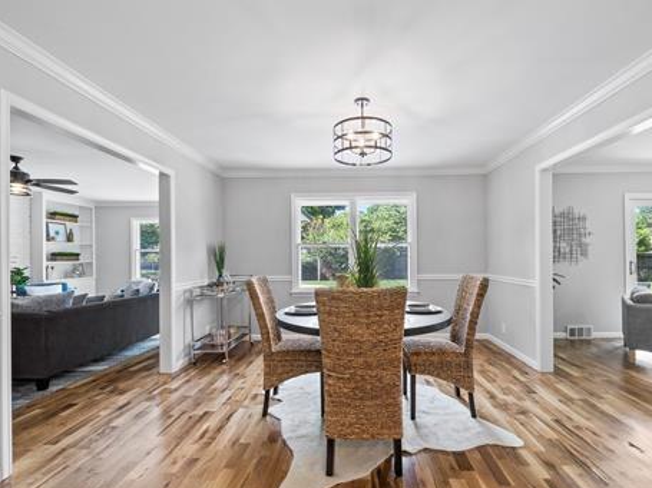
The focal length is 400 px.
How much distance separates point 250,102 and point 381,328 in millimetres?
2208

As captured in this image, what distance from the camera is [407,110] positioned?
11.0ft

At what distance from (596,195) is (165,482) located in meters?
6.08

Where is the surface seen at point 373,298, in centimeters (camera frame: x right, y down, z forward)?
(24, 27, 194)

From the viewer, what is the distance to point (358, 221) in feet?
18.5

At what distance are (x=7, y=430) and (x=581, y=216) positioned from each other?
21.0ft

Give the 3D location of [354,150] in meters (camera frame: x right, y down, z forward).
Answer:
(0.24, -0.73, 3.17)

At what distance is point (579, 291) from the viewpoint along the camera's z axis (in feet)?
17.7

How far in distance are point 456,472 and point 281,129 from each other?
319 centimetres

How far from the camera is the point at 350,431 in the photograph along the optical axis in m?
2.07

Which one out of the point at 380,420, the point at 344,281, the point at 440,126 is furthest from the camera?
the point at 440,126

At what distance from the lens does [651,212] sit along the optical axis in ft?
17.7

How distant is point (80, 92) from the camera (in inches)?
116

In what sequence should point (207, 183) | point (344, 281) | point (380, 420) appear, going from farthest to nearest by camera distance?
point (207, 183) > point (344, 281) > point (380, 420)

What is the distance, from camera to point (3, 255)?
2270mm

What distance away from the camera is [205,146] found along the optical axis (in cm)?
460

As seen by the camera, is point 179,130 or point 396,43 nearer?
point 396,43

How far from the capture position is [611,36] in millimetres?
2175

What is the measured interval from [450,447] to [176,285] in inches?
124

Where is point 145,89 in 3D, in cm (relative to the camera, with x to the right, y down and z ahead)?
(-131, -113, 308)

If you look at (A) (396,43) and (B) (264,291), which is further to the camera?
(B) (264,291)

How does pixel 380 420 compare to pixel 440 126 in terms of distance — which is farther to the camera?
pixel 440 126

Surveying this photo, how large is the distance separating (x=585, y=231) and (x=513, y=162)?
190 cm
